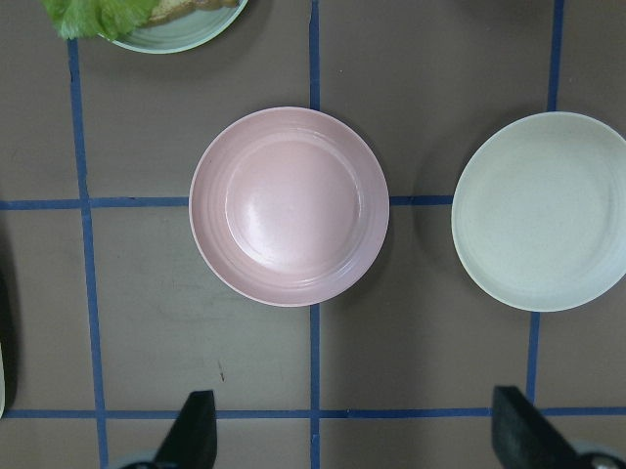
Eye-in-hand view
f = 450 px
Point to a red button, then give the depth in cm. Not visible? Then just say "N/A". N/A
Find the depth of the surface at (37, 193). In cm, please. 47.8
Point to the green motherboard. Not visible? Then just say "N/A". N/A
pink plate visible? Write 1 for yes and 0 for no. 1
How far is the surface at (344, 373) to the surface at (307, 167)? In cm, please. 23.2
